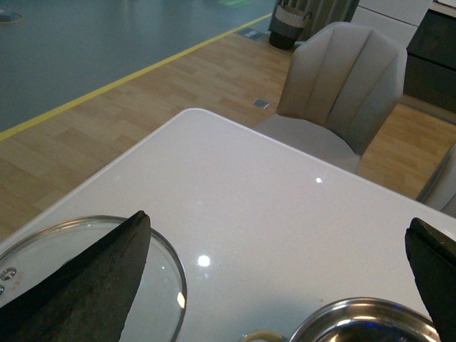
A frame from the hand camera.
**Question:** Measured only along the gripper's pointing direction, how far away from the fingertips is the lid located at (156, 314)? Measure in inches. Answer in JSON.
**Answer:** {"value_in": 6.1}

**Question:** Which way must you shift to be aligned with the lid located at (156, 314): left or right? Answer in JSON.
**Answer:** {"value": "left"}

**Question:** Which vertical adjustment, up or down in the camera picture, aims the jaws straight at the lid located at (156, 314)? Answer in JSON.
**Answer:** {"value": "down"}

